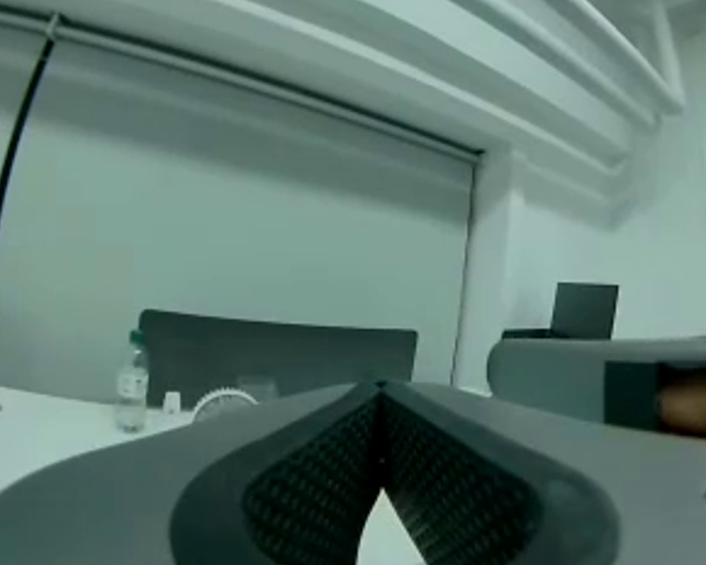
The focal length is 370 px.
point-to-point distance the surface at 298,25–the surface at 575,20	899 mm
camera distance difference the surface at 371,368 vs the surface at 176,388	259 mm
camera-to-surface at 575,20 distance	833 mm
depth to the surface at 356,122	1317 mm
the surface at 298,25 compared to the surface at 342,291, nearer	the surface at 298,25
the surface at 225,286 z distance from camera	1173 mm
dist the surface at 356,122 to the surface at 176,388	1081 mm
